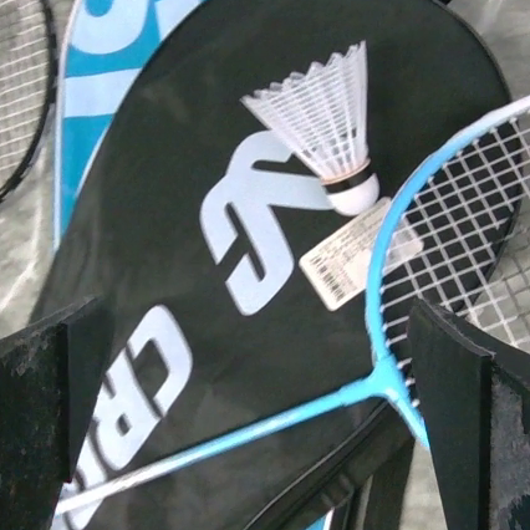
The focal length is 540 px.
how far to the black cover at (276, 350) from the fingertips
(in inches) Format: JSON Answer: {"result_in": 5.9}
Guess how far the shuttlecock is from the lens. (in inches) Format: JSON Answer: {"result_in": 9.7}
Would you say the shuttlecock is left or right of the gripper? Format: JSON Answer: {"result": "right"}
